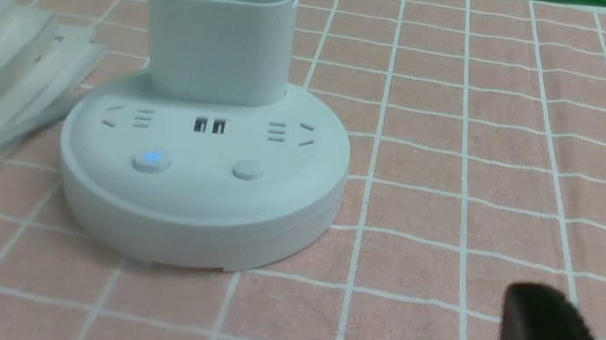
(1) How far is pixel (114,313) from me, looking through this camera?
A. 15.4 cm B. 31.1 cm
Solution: B
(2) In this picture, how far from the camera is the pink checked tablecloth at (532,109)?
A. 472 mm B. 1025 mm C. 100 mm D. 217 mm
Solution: A
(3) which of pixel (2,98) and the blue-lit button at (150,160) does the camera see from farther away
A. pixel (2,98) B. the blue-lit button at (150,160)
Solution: A
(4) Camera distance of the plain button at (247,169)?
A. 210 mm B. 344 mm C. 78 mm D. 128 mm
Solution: B
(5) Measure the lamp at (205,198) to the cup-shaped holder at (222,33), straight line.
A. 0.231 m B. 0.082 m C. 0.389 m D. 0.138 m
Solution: B
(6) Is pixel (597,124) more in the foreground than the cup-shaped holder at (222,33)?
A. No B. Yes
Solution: A
